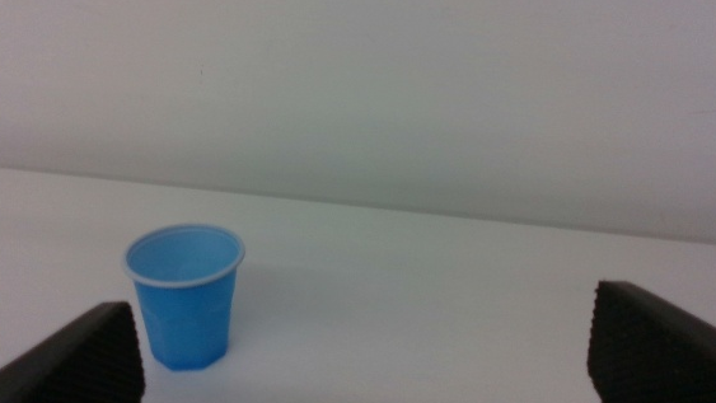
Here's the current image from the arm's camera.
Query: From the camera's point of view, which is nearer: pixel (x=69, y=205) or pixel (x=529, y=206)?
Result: Pixel (x=69, y=205)
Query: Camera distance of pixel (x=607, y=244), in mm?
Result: About 575 millimeters
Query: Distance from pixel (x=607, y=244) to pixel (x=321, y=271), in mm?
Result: About 292 millimeters
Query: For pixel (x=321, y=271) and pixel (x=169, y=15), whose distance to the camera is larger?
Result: Pixel (x=169, y=15)
